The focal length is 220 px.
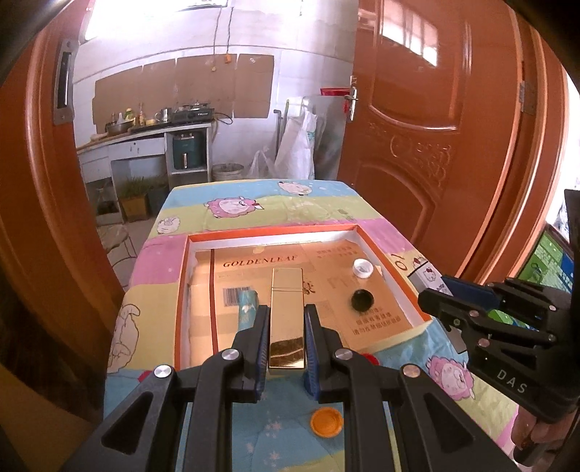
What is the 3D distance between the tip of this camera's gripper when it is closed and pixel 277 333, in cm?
2.5

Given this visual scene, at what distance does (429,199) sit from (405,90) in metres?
0.424

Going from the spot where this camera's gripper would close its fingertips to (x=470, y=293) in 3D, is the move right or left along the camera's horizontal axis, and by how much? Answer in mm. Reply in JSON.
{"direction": "right", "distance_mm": 143}

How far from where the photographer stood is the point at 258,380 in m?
0.071

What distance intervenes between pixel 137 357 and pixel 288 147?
152.7 centimetres

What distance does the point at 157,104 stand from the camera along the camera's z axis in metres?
1.409

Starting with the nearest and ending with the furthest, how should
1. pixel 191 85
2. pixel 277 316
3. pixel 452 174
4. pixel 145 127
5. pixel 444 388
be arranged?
pixel 277 316
pixel 444 388
pixel 452 174
pixel 145 127
pixel 191 85

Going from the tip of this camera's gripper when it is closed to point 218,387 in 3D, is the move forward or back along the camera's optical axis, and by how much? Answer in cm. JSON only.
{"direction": "back", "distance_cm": 7.1}

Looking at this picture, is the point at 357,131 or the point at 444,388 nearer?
the point at 444,388

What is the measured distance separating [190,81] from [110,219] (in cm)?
141.4

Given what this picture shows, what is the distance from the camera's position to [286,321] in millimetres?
111

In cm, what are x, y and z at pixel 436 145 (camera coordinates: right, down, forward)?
(47.0, -34.1, 52.7)

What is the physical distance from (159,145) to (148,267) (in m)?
1.448

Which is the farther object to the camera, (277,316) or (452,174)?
(452,174)

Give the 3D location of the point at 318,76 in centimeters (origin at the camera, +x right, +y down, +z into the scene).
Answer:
(29.5, -171.3, 164.3)

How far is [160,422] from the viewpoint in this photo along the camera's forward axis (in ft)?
0.140

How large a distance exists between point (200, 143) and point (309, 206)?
139.4 cm

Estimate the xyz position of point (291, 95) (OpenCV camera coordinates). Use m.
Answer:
(0.034, -1.498, 1.722)

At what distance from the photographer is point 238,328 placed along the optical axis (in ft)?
0.764

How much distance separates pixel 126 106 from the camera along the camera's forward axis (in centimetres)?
130.1

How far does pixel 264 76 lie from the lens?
154.1 cm

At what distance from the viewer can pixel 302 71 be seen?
1.582 meters

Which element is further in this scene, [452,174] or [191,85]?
[191,85]

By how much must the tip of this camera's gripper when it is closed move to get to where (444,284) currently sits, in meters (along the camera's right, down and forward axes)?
(0.125, -0.010, 0.015)

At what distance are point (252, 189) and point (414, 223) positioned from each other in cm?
56.3

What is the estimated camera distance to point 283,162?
1519mm

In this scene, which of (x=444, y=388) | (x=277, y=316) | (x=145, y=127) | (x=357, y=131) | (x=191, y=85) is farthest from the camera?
(x=191, y=85)
